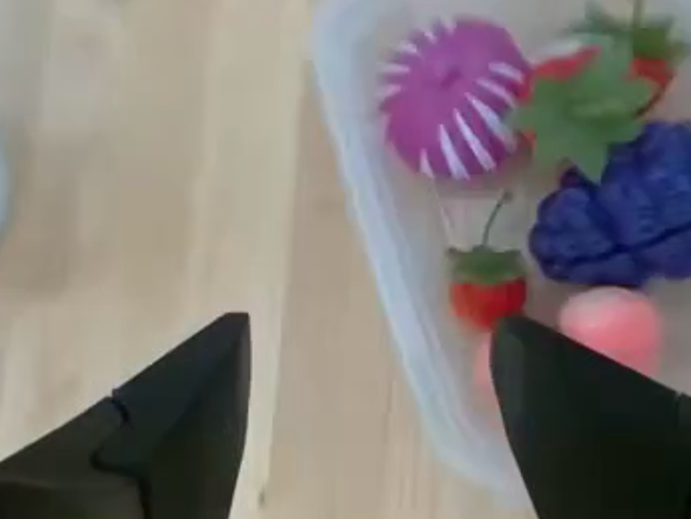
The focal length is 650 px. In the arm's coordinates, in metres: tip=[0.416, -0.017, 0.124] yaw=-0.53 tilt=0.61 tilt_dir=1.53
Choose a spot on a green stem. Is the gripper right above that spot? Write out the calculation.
Green stem: pixel (505, 197)
Where the gripper would land: (449, 350)
Gap right in the image ≈ 0.017 m
Gap up in the image ≈ 0.055 m
Image right, in the arm's axes = (cos(yaw), sin(yaw)) = (cos(-0.53), sin(-0.53)) = (0.863, -0.506)
Image up, in the arm's axes = (-sin(yaw), cos(yaw)) = (0.506, 0.863)
Move = gap right × image right + gap up × image up = 0.017 × (0.863, -0.506) + 0.055 × (0.506, 0.863) = (0.043, 0.039) m
New position = tip + move = (0.416, -0.017) + (0.043, 0.039) = (0.459, 0.022) m
Distance to move = √(0.043² + 0.039²) = 0.058 m
Lined up (within 0.02 m)? 0.058 ≥ 0.02, so no
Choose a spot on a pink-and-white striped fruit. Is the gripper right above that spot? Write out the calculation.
Pink-and-white striped fruit: pixel (457, 69)
Where the gripper would land: (449, 350)
Gap right in the image ≈ 0.007 m
Gap up in the image ≈ 0.087 m
Image right, in the arm's axes = (cos(yaw), sin(yaw)) = (cos(-0.53), sin(-0.53)) = (0.863, -0.506)
Image up, in the arm's axes = (-sin(yaw), cos(yaw)) = (0.506, 0.863)
Move = gap right × image right + gap up × image up = 0.007 × (0.863, -0.506) + 0.087 × (0.506, 0.863) = (0.050, 0.072) m
New position = tip + move = (0.416, -0.017) + (0.050, 0.072) = (0.466, 0.055) m
Distance to move = √(0.050² + 0.072²) = 0.088 m
Lined up (within 0.02 m)? 0.088 ≥ 0.02, so no
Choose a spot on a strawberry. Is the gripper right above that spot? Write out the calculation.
Strawberry: pixel (487, 271)
Where the gripper would land: (449, 350)
Gap right in the image ≈ 0.011 m
Gap up in the image ≈ 0.026 m
Image right, in the arm's axes = (cos(yaw), sin(yaw)) = (cos(-0.53), sin(-0.53)) = (0.863, -0.506)
Image up, in the arm's axes = (-sin(yaw), cos(yaw)) = (0.506, 0.863)
Move = gap right × image right + gap up × image up = 0.011 × (0.863, -0.506) + 0.026 × (0.506, 0.863) = (0.023, 0.017) m
New position = tip + move = (0.416, -0.017) + (0.023, 0.017) = (0.439, 0.000) m
Distance to move = √(0.023² + 0.017²) = 0.029 m
Lined up (within 0.02 m)? 0.029 ≥ 0.02, so no
